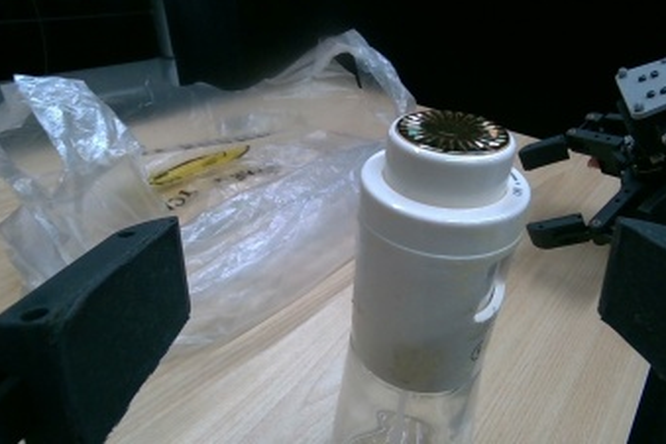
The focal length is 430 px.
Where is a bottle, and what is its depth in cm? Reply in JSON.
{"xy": [439, 268], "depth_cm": 10.5}
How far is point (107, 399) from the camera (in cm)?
6.5
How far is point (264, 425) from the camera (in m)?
0.223
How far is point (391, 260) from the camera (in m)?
0.109
